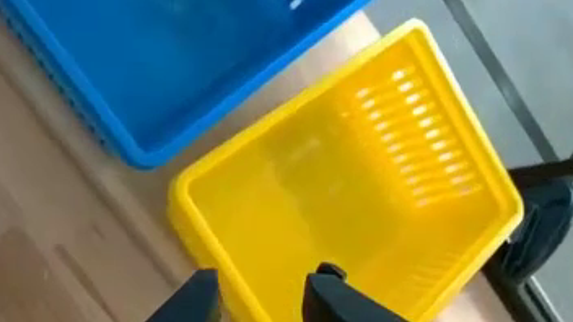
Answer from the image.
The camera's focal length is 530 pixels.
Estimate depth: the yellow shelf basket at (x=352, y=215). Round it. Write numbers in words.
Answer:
Thirty-one centimetres.
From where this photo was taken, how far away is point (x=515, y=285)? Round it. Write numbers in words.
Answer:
Forty-three centimetres.
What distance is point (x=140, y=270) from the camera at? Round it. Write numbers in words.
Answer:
Twenty-eight centimetres.
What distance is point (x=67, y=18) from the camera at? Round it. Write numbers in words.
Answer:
Twenty-five centimetres.
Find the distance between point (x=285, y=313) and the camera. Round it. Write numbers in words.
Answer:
Thirty centimetres.
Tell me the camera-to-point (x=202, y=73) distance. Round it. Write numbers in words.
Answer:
Twenty-eight centimetres.
